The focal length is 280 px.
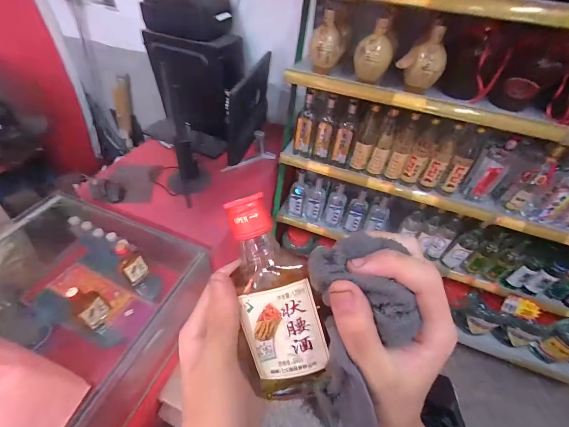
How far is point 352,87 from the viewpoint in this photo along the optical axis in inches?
37.06

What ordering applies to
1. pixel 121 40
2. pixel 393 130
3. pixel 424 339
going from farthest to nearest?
pixel 121 40 > pixel 393 130 > pixel 424 339

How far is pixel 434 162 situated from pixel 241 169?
746mm

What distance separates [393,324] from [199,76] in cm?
123.2

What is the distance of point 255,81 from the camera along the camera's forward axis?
3.522ft

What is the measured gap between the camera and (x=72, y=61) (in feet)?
5.445

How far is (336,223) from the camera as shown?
132.7cm

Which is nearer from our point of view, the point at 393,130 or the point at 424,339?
the point at 424,339

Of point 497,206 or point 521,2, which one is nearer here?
point 521,2

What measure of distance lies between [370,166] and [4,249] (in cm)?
171.7

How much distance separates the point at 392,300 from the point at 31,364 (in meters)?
0.705

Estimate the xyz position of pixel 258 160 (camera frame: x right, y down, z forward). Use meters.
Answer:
(-0.115, -0.232, 1.205)

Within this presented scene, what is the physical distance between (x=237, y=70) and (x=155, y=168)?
1.757 ft

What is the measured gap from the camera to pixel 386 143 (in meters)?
0.968

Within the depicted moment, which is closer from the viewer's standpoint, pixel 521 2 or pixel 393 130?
pixel 521 2

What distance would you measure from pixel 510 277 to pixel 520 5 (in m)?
1.051

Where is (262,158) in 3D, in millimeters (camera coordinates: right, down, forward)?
(-96, -242, 1220)

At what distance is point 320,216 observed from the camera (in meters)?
1.339

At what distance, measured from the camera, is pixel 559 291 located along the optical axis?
119.2 centimetres

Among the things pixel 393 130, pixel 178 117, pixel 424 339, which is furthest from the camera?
pixel 178 117

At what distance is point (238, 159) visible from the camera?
45.84 inches

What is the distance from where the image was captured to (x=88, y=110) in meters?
1.875

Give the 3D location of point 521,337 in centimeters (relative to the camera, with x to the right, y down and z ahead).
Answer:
(122.2, 63.8, 142.5)
